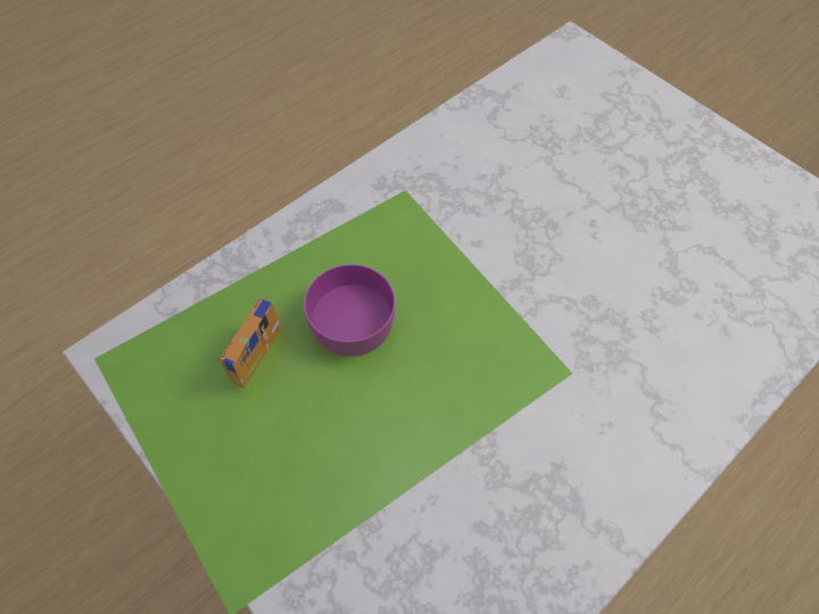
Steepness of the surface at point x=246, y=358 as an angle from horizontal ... 90 degrees
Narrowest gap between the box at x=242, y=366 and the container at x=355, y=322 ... 4.1 cm
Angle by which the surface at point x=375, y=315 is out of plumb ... 90 degrees
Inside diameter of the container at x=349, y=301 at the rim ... 12.6 cm
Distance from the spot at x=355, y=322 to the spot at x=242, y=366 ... 17.8 cm
